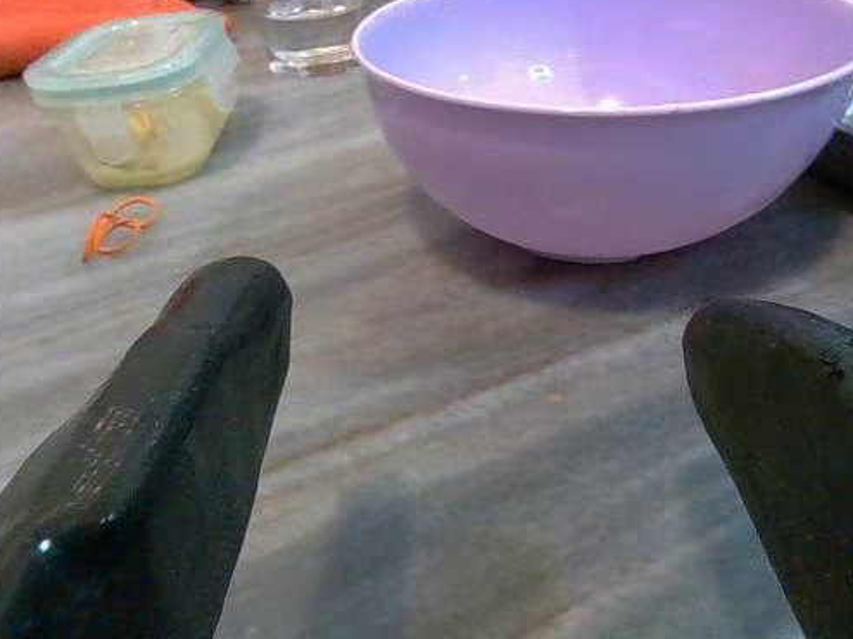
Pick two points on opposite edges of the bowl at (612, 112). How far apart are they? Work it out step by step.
Real size ≈ 11.7 cm
Endpoints: (377, 112), (843, 112)
Size in pixels = 843 - 377 = 466 px
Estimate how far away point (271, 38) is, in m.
0.374
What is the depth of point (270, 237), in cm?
24.2
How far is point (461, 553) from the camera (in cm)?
13.7
